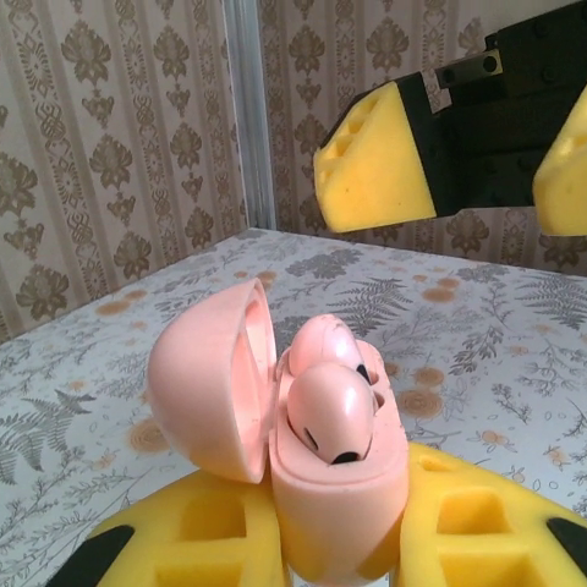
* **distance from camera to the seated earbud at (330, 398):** 6.6 cm
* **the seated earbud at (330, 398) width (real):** 1.2 cm
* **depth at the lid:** 6.2 cm
